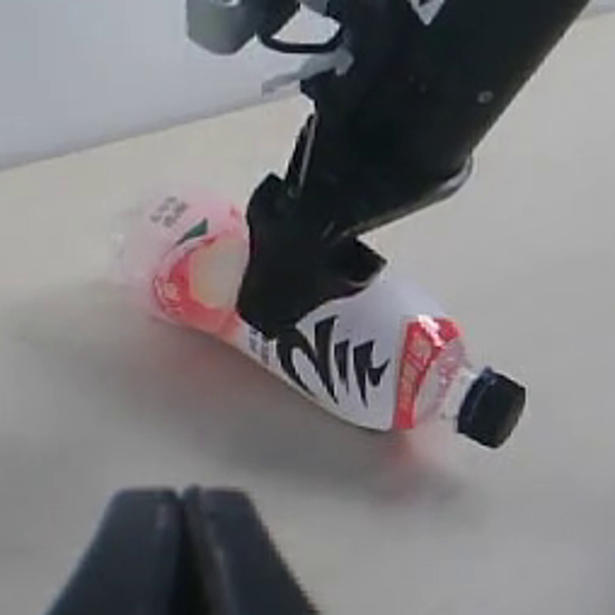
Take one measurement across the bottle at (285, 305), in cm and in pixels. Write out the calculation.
Actual size: about 20.8 cm
Edges: (119, 222), (517, 422)
Apparent size = sqrt((517 - 119)^2 + (422 - 222)^2) = 445 px
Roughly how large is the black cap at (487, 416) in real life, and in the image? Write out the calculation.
Actual size: about 2.8 cm
Edges: (476, 439), (507, 379)
Apparent size = sqrt((507 - 476)^2 + (439 - 379)^2) = 68 px
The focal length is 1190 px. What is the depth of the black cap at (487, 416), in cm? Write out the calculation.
Distance from the camera = focal length * actual size / apparent size = 1190 * 2.8 / 68 = 49.0 cm
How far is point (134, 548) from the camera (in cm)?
10.0
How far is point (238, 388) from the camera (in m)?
0.56
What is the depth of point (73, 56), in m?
0.70
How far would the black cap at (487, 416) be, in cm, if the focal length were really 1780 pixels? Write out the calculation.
Distance from the camera = focal length * actual size / apparent size = 1780 * 2.8 / 68 = 73.3 cm
